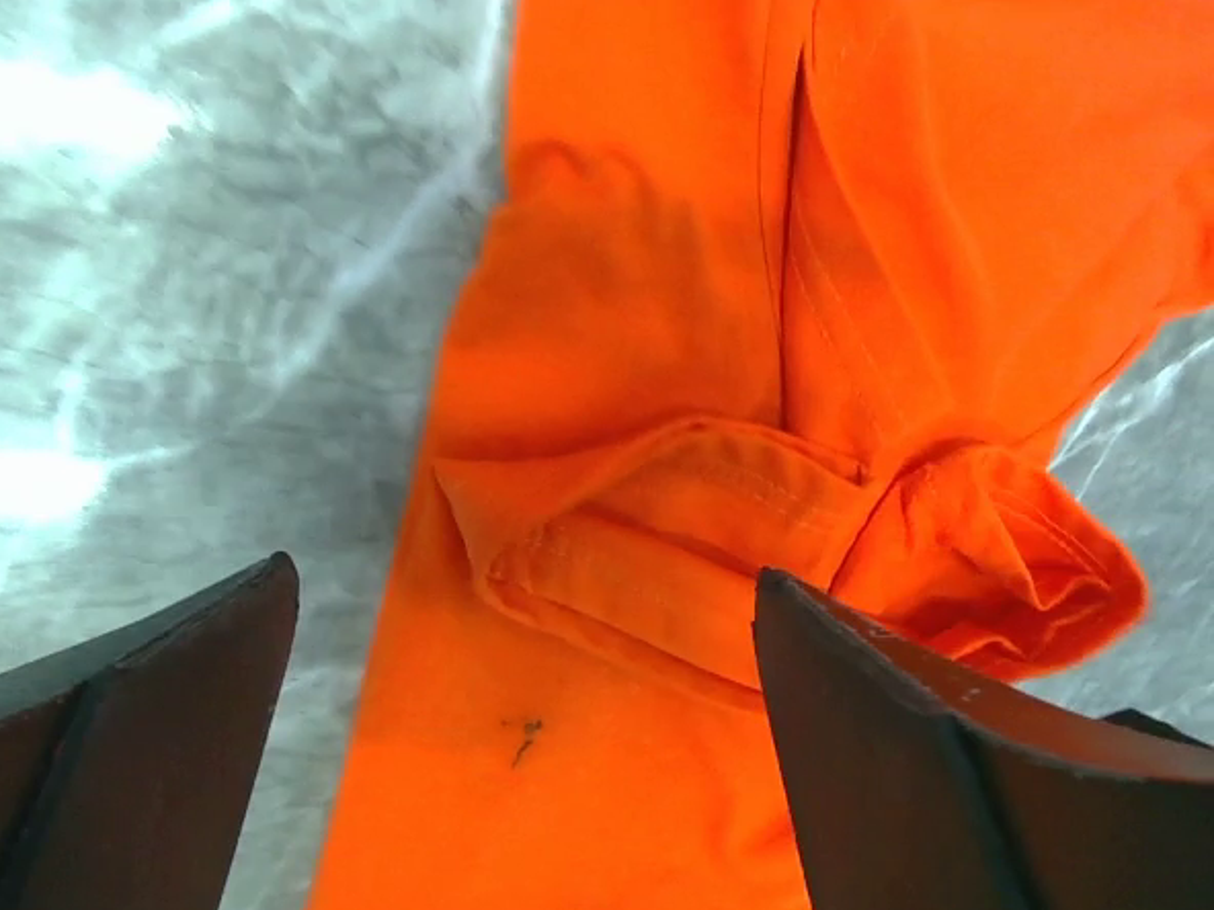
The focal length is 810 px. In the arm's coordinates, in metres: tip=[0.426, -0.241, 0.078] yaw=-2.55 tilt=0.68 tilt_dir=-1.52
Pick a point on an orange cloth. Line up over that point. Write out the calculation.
Orange cloth: at (825, 246)
Where the gripper would land: (472, 524)
Offset right in the picture ~ 0.088 m
Offset up in the picture ~ 0.060 m
Picture right, in the arm's axes = (cos(yaw), sin(yaw)) = (cos(-2.55), sin(-2.55)) = (-0.830, -0.558)
Picture up, in the arm's axes = (-sin(yaw), cos(yaw)) = (0.558, -0.830)
Move = offset right * picture right + offset up * picture up = 0.088 * (-0.830, -0.558) + 0.060 * (0.558, -0.830) = (-0.040, -0.099) m
New position = tip + move = (0.426, -0.241) + (-0.040, -0.099) = (0.386, -0.340) m
Distance to move = sqrt((-0.040)**2 + (-0.099)**2) = 0.107 m
Lined up before moving (within 0.02 m)? 0.107 >= 0.02, so no
